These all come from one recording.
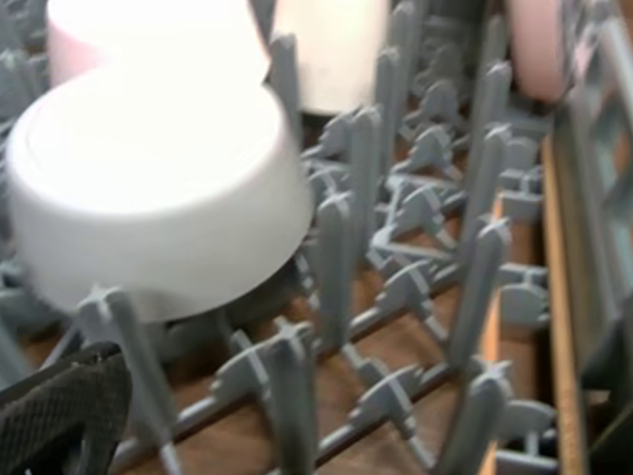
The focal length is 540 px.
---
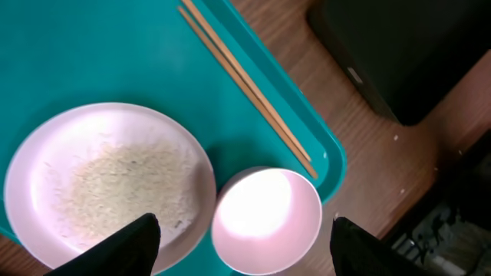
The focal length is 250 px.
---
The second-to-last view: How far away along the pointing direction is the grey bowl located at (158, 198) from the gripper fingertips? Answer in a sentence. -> Along the tool axis, the grey bowl located at (158, 198) sits beyond the tool tip by 79 millimetres.
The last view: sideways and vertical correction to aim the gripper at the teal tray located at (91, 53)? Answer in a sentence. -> The planar move that aligns the end effector with the teal tray located at (91, 53) is 144 millimetres to the left and 42 millimetres up.
